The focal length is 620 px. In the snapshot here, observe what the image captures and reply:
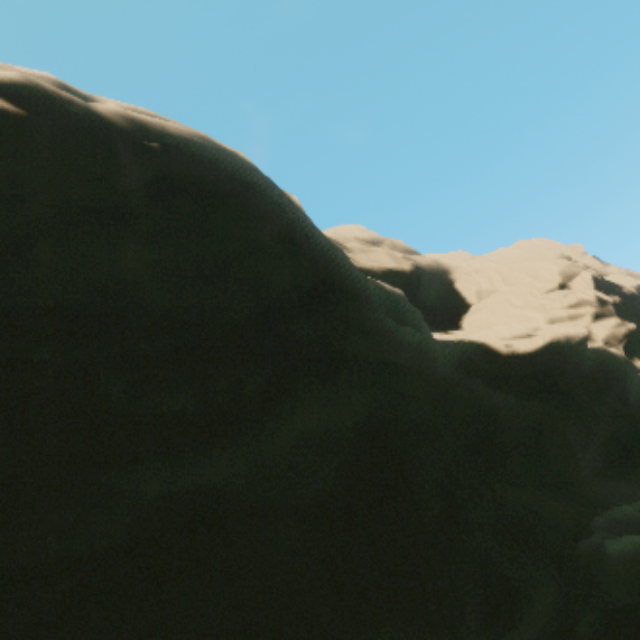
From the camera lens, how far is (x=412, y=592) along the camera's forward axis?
71.2ft

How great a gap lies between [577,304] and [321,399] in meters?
34.7

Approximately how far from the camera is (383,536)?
2333 centimetres

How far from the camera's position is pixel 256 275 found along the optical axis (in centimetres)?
2761

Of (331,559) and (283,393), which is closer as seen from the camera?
(331,559)

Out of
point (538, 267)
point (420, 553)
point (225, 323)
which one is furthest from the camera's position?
point (538, 267)

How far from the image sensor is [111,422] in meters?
19.9

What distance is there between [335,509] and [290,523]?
2.23m

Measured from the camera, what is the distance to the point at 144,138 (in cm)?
2729

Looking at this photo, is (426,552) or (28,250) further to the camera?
(426,552)

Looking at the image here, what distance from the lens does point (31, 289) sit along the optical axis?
71.1 feet

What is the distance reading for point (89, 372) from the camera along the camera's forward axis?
20616 millimetres

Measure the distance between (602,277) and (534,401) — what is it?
106 ft

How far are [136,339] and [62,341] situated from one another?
2781 millimetres

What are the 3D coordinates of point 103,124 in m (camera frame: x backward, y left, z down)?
(-26.52, 8.94, -8.30)

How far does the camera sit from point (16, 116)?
868 inches

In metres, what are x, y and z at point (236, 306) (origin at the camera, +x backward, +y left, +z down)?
(-26.62, 3.35, -0.68)

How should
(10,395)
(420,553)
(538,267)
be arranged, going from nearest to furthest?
(10,395) < (420,553) < (538,267)

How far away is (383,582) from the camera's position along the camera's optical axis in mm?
21519

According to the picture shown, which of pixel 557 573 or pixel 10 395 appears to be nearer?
pixel 10 395

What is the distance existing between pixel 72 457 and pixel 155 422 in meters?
2.87

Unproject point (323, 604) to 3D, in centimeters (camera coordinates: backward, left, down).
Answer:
(-1995, -26, 868)

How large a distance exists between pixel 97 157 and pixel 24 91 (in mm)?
3538
